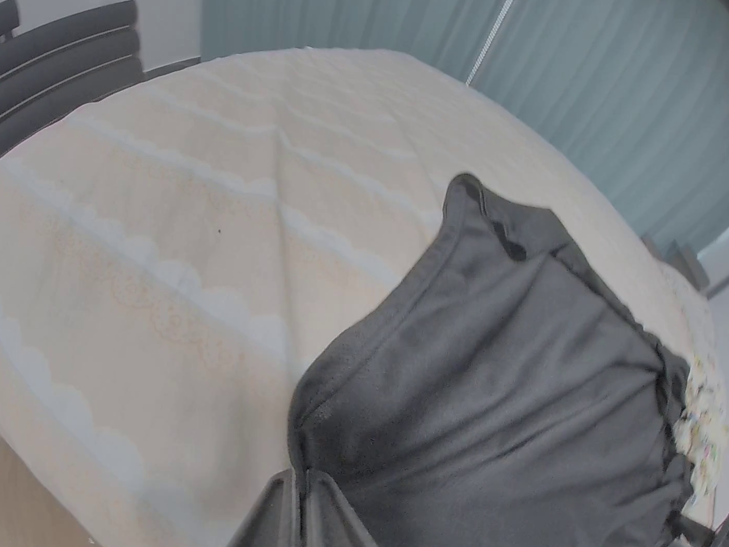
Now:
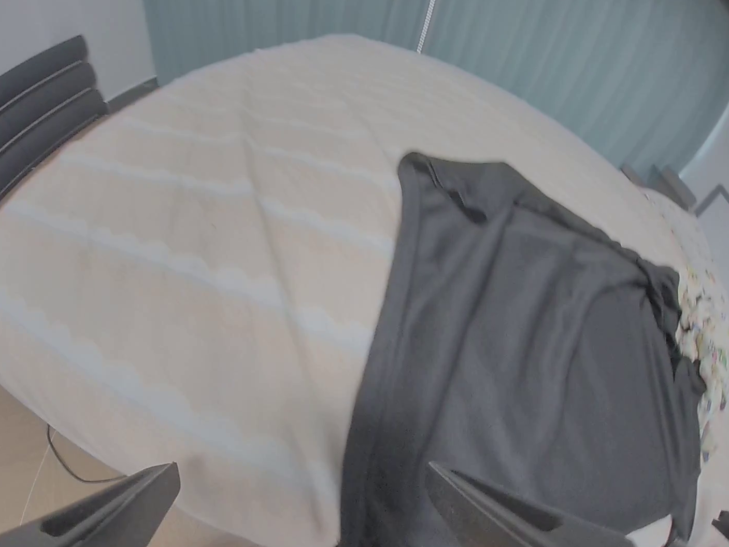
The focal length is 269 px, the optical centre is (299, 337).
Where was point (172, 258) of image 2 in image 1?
[159, 263]
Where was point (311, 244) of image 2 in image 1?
[333, 278]
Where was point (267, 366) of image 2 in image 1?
[252, 435]
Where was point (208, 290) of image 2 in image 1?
[194, 315]
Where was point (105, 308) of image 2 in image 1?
[67, 312]
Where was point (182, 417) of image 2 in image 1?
[136, 477]
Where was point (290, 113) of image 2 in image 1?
[332, 116]
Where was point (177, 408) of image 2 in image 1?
[131, 465]
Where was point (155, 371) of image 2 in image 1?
[110, 410]
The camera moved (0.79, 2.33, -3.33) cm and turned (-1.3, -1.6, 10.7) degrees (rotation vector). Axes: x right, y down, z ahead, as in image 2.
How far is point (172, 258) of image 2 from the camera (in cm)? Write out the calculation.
Same point in image 1: (159, 263)
Lens distortion: too large to triangulate
Depth by eye ≈ 15.8 cm
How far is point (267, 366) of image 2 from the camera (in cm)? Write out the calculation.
Same point in image 1: (252, 435)
Lens distortion: small
Without the rotation = (252, 435) rotated by (1.3, 1.6, -10.7) degrees = (278, 434)
Shift in y = 434 - 366 = 68 px
Pixels from centre = 434 - 337 = 97 px
Depth = (focal length * move down - pixels from centre * move ahead) / shift = (269 * 2.33 - 97 * (-3.33)) / 68 = (626.77 - (-323.01)) / 68 = 949.78 / 68 = 14.0 cm
